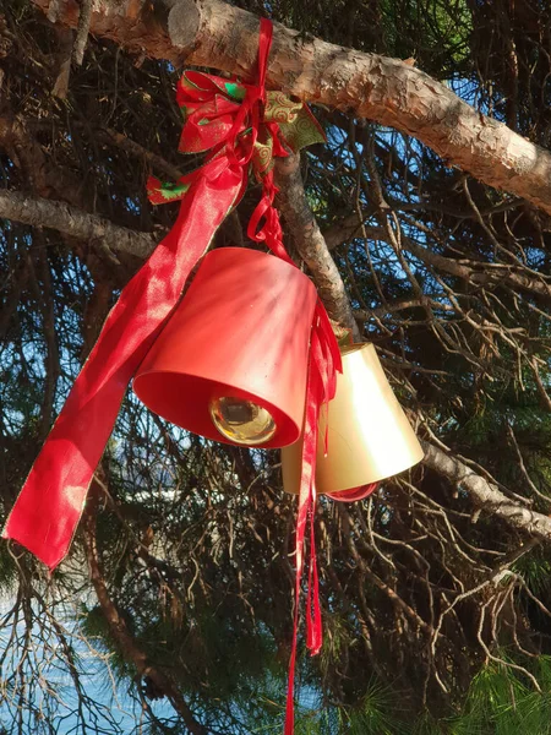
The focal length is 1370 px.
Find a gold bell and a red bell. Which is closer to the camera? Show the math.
Gold bell: pixel (358, 430), depth ≈ 137.5 cm
Red bell: pixel (234, 350), depth ≈ 115.6 cm
Compare the depths: 115.6 < 137.5
Answer: red bell
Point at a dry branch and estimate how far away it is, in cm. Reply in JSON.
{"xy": [312, 243], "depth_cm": 155.8}
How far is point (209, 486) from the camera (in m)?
2.324
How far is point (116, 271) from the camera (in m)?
2.121
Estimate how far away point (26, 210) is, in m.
1.590
